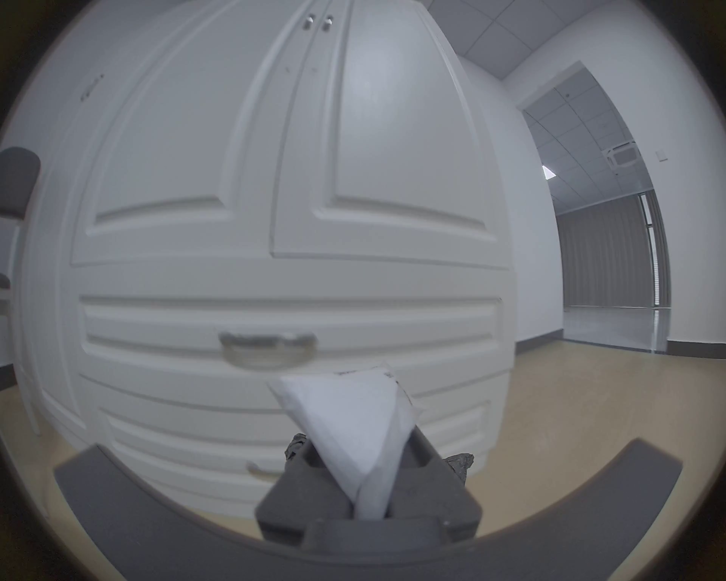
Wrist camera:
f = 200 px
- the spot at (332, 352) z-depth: 0.222 m
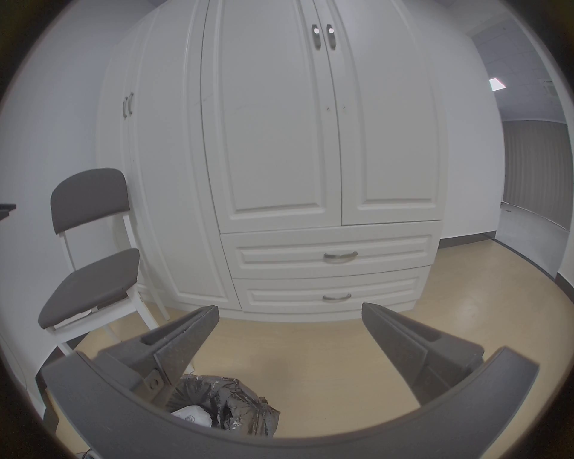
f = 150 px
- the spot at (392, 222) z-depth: 0.439 m
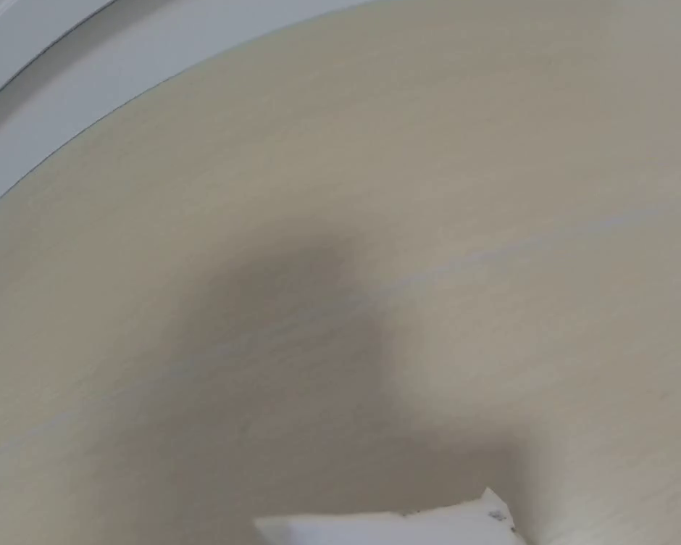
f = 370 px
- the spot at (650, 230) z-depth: 0.132 m
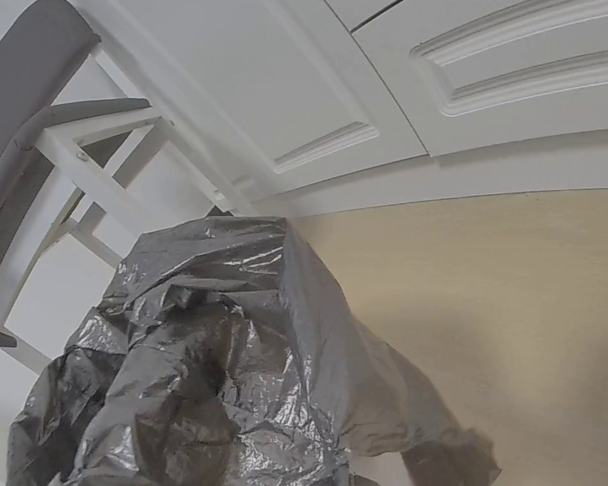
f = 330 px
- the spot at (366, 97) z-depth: 0.413 m
